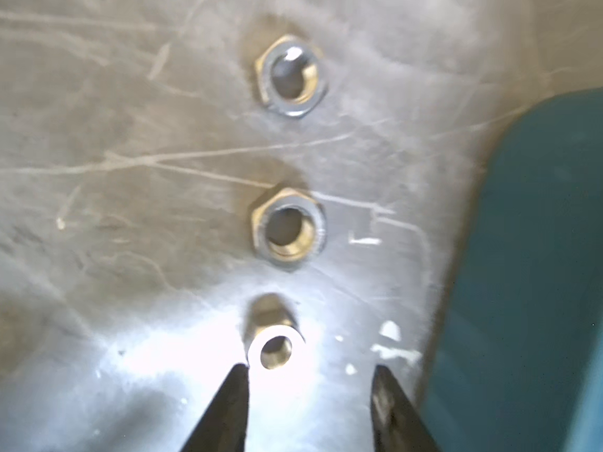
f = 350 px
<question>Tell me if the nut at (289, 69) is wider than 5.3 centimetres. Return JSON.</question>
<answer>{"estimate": false}</answer>
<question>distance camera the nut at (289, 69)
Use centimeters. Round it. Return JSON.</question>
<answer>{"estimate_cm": 12}</answer>
